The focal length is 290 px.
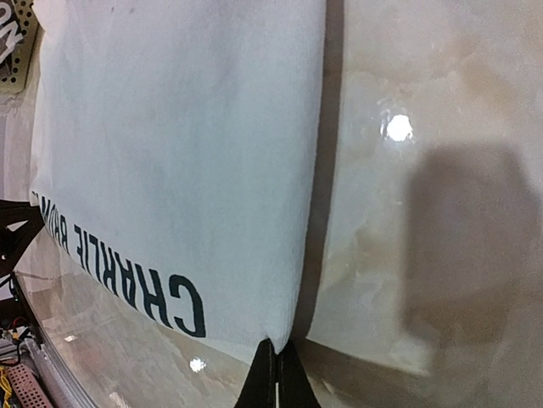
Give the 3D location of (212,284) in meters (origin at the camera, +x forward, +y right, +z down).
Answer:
(0.104, -0.022, 0.030)

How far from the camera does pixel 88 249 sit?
6.04 inches

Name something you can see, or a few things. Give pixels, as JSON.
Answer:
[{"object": "basket", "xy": [17, 51]}]

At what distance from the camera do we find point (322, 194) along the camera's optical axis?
0.085 metres

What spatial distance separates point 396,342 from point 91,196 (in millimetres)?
170

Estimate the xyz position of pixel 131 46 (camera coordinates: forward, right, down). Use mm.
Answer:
(120, -71, -79)

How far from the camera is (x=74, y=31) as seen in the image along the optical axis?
0.160 meters

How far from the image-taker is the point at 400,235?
74mm

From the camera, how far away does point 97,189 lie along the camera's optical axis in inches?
5.69

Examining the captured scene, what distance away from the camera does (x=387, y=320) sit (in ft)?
0.253

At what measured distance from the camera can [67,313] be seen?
9.12 inches

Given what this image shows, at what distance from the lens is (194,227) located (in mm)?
105

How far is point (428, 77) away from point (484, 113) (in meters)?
0.018

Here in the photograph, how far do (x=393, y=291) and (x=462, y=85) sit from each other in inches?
2.38

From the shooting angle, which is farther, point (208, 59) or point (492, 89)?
point (208, 59)

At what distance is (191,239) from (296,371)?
6.2cm

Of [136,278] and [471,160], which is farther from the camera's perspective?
[136,278]

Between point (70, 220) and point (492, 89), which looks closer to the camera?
point (492, 89)
